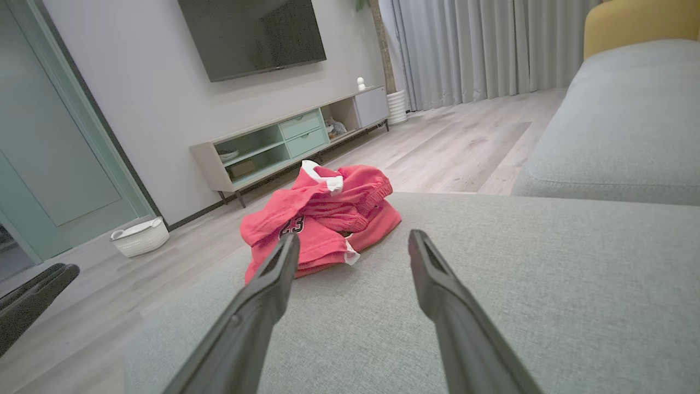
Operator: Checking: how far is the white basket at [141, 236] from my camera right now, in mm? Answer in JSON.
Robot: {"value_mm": 1698}
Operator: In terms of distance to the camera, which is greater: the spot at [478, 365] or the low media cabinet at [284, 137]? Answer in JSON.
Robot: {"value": "low media cabinet at [284, 137]"}
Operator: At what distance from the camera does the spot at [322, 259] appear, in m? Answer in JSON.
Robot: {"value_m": 0.298}
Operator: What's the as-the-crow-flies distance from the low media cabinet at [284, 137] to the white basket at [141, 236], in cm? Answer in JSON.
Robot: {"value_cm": 119.2}
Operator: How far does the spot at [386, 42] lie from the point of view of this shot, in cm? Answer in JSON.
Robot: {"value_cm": 307.2}
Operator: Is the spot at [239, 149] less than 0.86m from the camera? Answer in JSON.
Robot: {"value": false}
